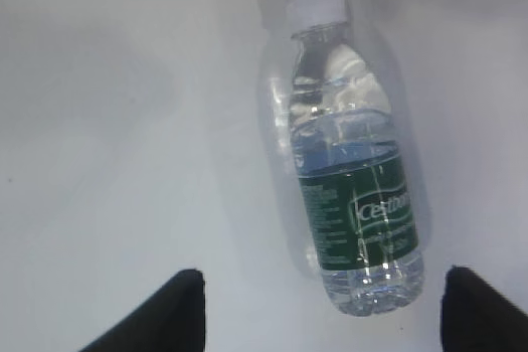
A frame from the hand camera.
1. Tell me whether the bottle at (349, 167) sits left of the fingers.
No.
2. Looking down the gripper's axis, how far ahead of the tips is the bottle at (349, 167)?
13.8 centimetres.
